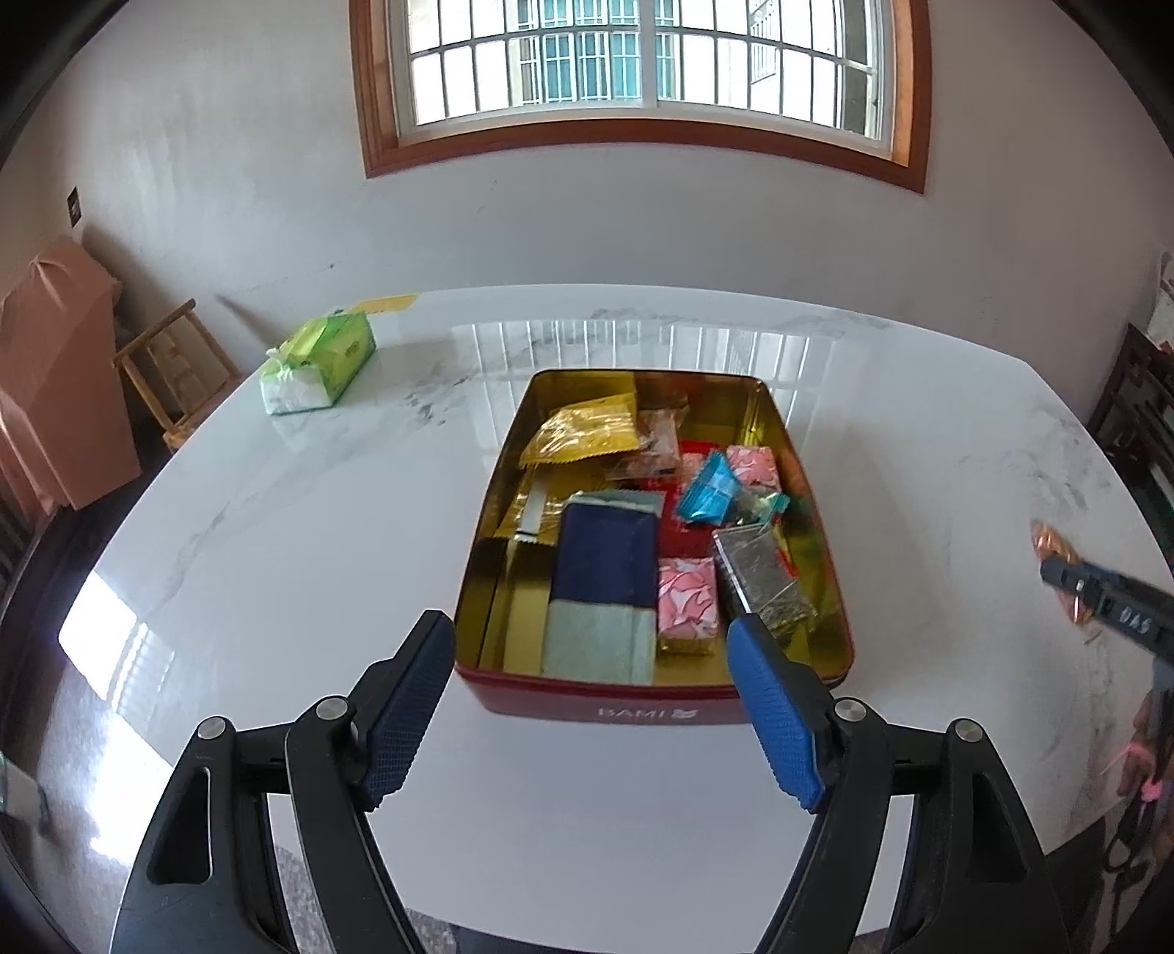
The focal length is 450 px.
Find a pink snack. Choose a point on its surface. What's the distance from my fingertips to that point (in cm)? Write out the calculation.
Where the fingertips would meet: at (587, 614), depth ~ 13.1 cm
Pink snack: at (687, 601), depth ~ 21.4 cm
Forward = object depth - fingertip depth = 21.4 - 13.1 = 8.3 cm
Right of the fingertips ~ 4.8 cm
Down from the fingertips ~ 1.7 cm
Total distance = sqrt(forward**2 + right**2 + down**2) = sqrt(8.3**2 + 4.8**2 + 1.7**2) = 9.7 cm
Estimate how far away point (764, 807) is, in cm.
16.0
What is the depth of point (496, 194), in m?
0.96
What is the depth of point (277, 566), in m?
0.27
